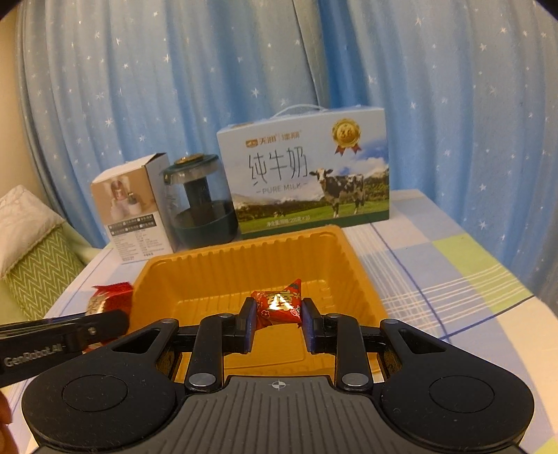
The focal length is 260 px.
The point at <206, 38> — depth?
518 mm.
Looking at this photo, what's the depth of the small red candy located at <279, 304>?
139 mm.
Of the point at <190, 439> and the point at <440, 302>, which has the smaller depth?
The point at <190, 439>.
